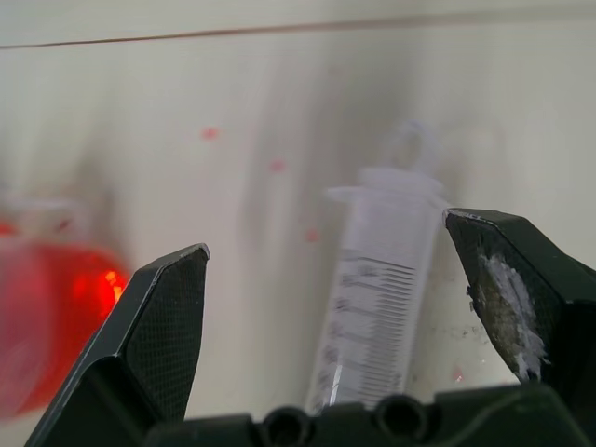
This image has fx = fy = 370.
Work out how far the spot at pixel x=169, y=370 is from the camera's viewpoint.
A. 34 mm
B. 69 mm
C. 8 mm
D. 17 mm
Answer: B.
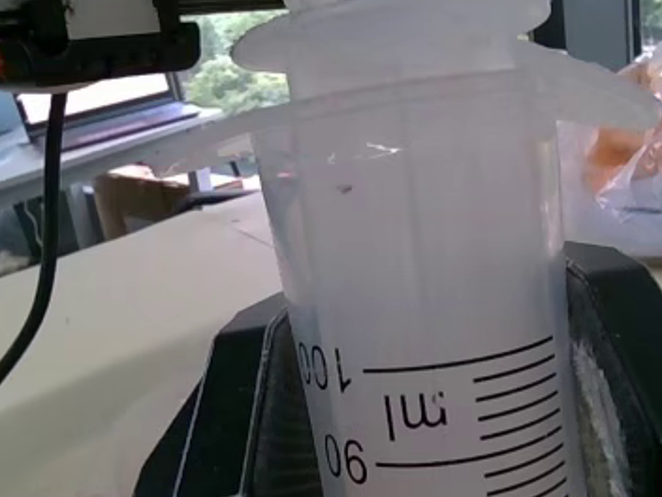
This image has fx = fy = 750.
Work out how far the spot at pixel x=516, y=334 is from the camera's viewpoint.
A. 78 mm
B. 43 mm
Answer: A.
